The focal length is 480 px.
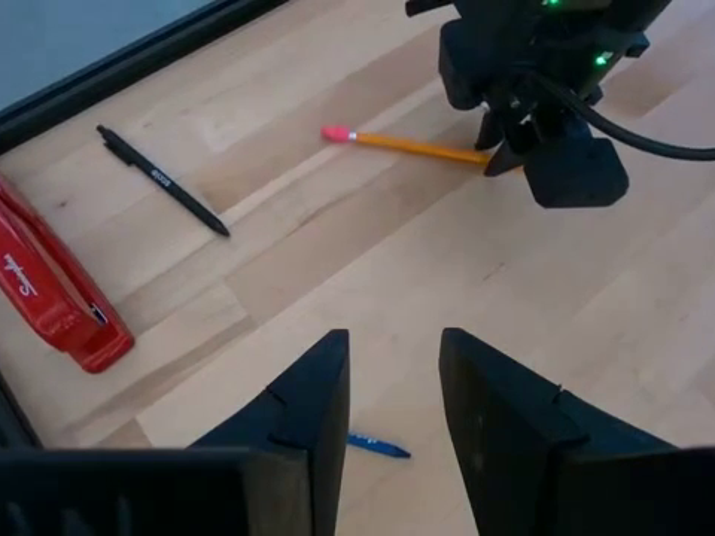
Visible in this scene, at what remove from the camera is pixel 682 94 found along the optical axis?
0.468 metres

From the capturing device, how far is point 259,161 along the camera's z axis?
406 mm

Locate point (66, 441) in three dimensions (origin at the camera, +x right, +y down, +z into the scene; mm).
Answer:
(-204, 122, 330)

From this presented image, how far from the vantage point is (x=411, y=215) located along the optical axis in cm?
40.4

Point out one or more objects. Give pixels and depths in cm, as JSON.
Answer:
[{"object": "orange pencil", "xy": [419, 146], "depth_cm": 41.9}, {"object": "small blue stick", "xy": [374, 445], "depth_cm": 34.5}, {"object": "black pen", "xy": [161, 179], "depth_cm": 38.7}, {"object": "red stapler", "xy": [23, 268], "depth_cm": 30.3}]

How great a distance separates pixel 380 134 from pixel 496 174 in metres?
0.106

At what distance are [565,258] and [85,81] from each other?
42.7 cm

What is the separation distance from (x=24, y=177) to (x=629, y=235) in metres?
0.508

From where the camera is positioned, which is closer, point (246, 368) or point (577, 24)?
point (577, 24)

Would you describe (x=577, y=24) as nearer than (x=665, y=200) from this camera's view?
Yes

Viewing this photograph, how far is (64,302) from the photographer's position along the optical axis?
0.304 m

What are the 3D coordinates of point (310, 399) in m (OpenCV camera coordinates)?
(-0.007, 0.020, 0.072)

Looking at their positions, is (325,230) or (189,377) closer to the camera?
(189,377)

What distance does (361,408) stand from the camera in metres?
0.356

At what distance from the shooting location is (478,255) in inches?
15.73

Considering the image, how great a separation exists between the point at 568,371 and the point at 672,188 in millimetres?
202

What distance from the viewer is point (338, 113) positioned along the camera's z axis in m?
0.426

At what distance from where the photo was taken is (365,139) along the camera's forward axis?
41.9 centimetres
